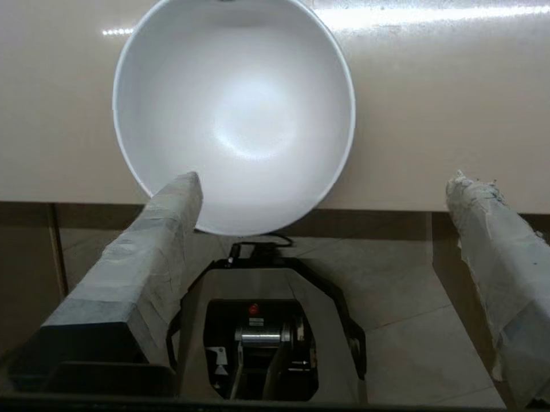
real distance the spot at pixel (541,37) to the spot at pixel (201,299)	99.8 cm
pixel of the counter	(503,114)
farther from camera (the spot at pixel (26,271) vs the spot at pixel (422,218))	the spot at pixel (26,271)
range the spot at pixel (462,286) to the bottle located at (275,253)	not in frame
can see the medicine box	false
